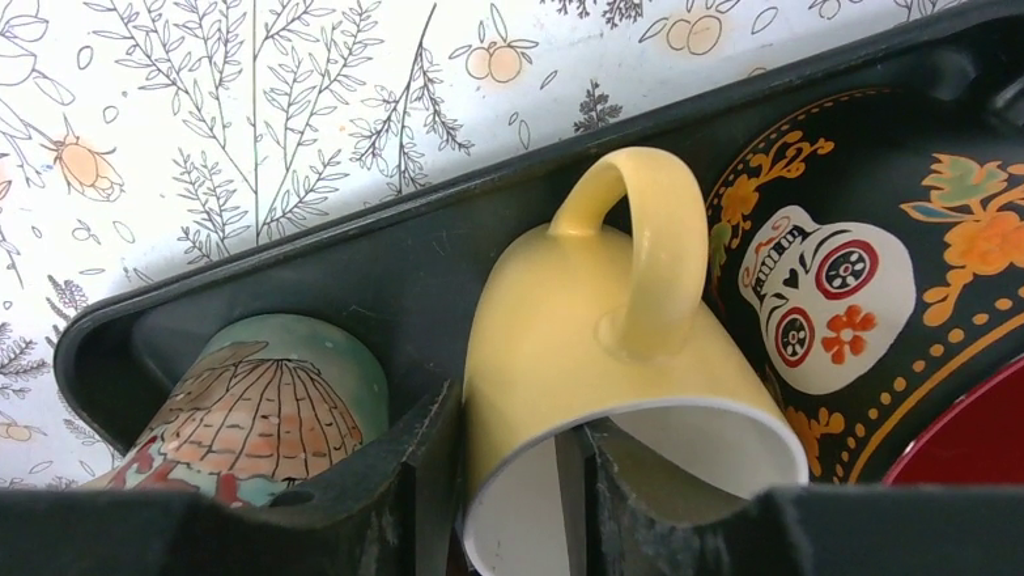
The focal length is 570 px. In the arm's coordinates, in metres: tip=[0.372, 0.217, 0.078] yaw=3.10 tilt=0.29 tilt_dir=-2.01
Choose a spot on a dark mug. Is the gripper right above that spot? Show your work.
Dark mug: pixel (884, 288)
Spot straight below the gripper: (486, 264)
Offset right in the picture ~ 0.081 m
Offset up in the picture ~ 0.036 m (measured parallel to the ground, though from here the point appears below the landing spot)
Picture right, in the arm's axes = (cos(yaw), sin(yaw)) = (cos(3.10), sin(3.10)) = (-0.999, 0.042)
Picture up, in the arm's axes = (-sin(yaw), cos(yaw)) = (-0.042, -0.999)
Move = offset right * picture right + offset up * picture up = 0.081 * (-0.999, 0.042) + 0.036 * (-0.042, -0.999) = (-0.082, -0.033) m
Target = tip + move = (0.372, 0.217) + (-0.082, -0.033) = (0.290, 0.184) m
Length of the move = sqrt((-0.082)**2 + (-0.033)**2) = 0.088 m
Lined up (within 0.02 m)? 0.088 >= 0.02, so no
